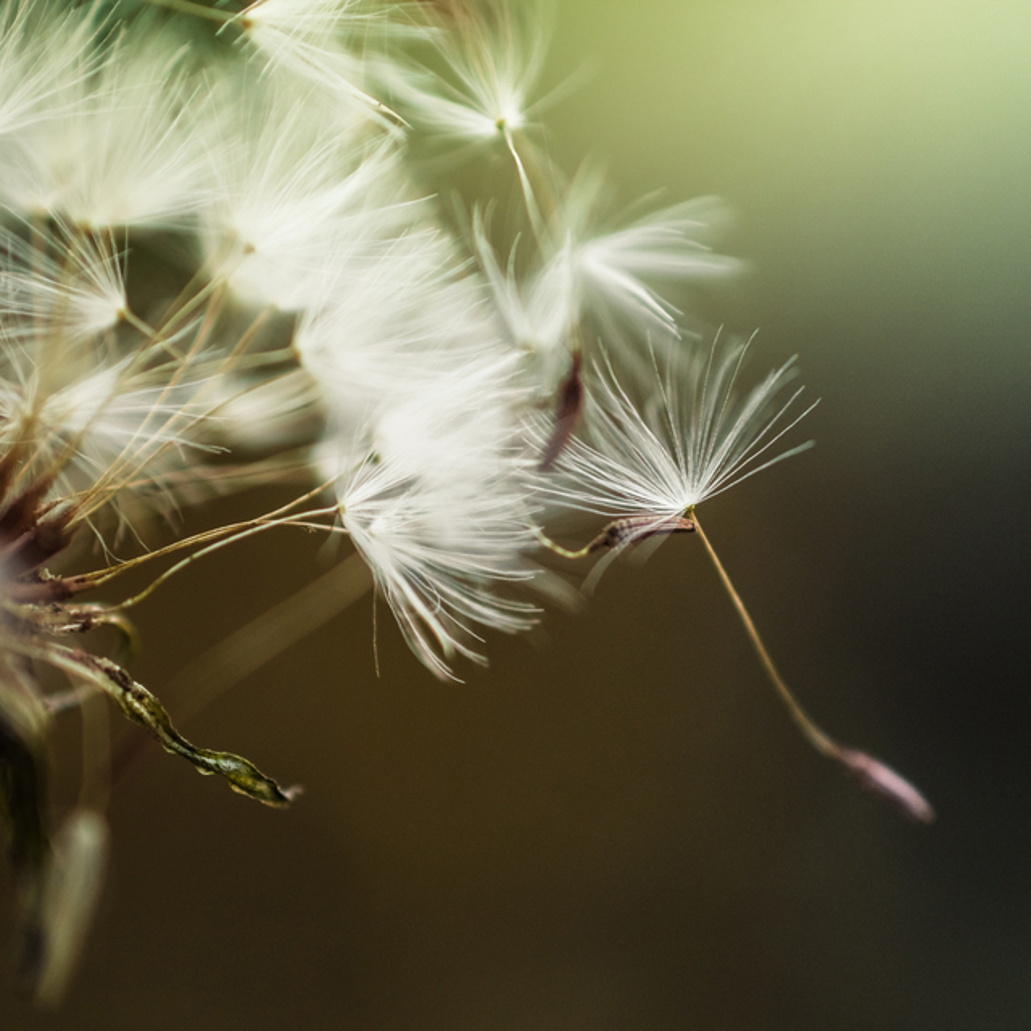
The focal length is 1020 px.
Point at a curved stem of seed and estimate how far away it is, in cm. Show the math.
Location: (811, 730)
Endpoints: (688, 511), (922, 822)
Size in pixels = √((922 − 688)² + (822 − 511)²) = 389 px
Physical size ≈ 1.0 cm
Distance = focal length × physical size ÷ size in pixels = 1020 × 1.0 ÷ 389 = 2.6 cm
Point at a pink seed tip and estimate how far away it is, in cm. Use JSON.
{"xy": [888, 783], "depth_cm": 2.6}
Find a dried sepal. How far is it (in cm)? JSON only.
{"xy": [163, 725], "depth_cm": 2.8}
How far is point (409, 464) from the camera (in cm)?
3.5
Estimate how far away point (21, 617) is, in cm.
2.7
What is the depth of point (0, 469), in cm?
2.7
